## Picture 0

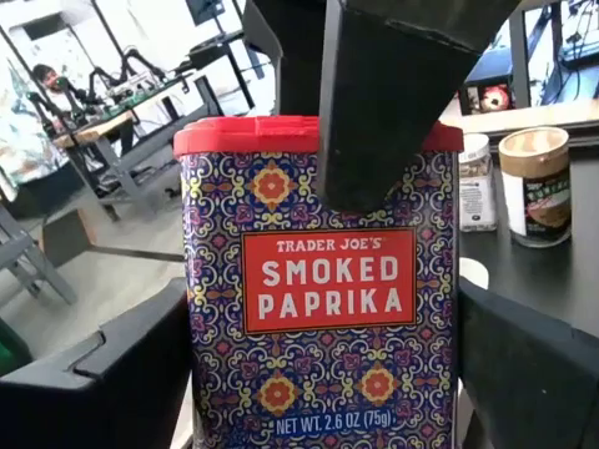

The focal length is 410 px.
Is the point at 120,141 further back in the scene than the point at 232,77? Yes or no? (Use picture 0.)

no

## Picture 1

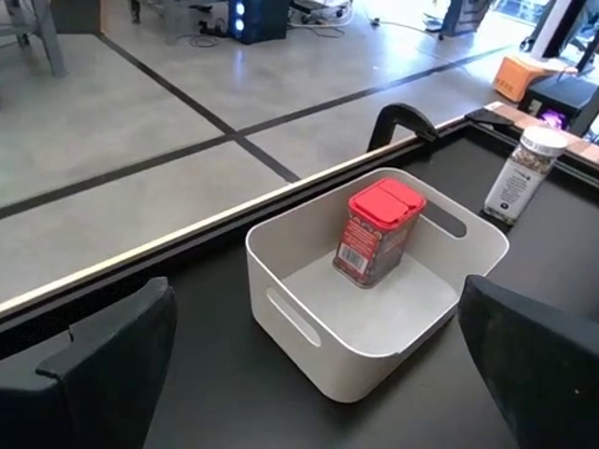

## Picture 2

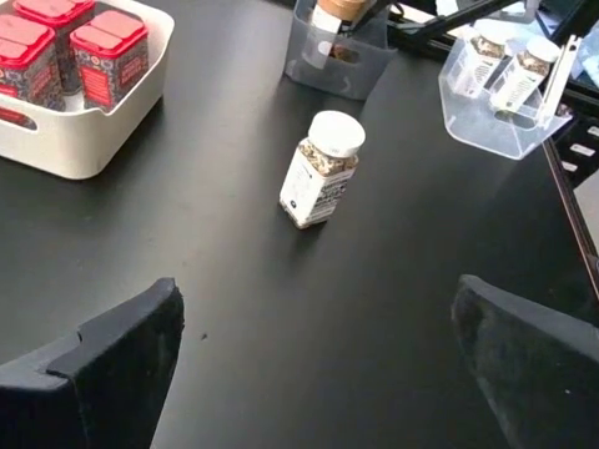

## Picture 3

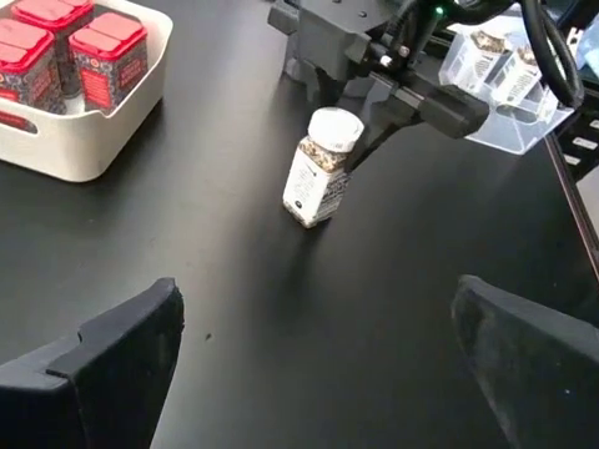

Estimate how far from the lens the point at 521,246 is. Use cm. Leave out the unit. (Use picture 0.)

44.2

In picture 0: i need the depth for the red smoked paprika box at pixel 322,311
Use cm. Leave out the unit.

8.5

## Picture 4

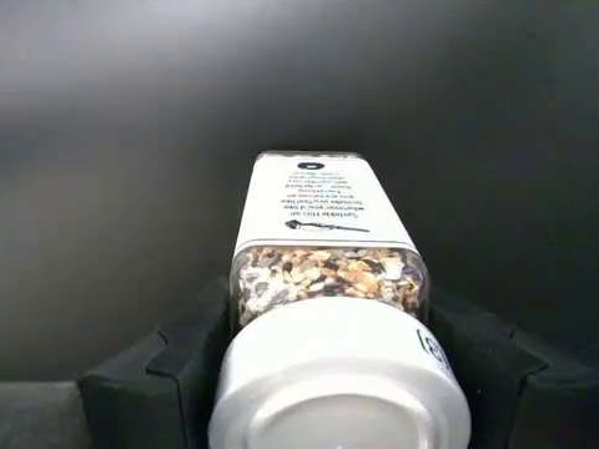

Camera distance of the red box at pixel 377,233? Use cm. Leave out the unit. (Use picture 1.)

33.9

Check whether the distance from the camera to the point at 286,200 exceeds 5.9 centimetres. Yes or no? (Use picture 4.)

yes

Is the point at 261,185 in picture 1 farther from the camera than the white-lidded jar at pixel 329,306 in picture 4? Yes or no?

yes

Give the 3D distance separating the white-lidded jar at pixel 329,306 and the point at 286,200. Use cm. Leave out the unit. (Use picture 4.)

4.6

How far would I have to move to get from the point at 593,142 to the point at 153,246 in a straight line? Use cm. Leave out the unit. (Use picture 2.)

83.2

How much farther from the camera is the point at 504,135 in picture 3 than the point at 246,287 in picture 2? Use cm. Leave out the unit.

22.2

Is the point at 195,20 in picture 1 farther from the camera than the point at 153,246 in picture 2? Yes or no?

yes

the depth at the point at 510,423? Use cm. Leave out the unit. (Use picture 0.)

7.9

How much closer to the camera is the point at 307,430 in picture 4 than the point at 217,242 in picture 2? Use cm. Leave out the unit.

29.2

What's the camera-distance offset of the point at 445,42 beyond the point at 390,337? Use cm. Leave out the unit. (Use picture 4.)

9.3

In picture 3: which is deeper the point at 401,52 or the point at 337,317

point at 337,317

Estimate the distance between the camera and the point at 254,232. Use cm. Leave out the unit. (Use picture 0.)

8.0

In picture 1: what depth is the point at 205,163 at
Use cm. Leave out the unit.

215.2

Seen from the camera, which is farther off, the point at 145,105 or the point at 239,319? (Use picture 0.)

point at 145,105

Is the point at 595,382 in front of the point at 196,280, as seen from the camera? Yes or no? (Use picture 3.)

yes

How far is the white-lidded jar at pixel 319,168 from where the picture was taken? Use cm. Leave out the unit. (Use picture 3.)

34.0

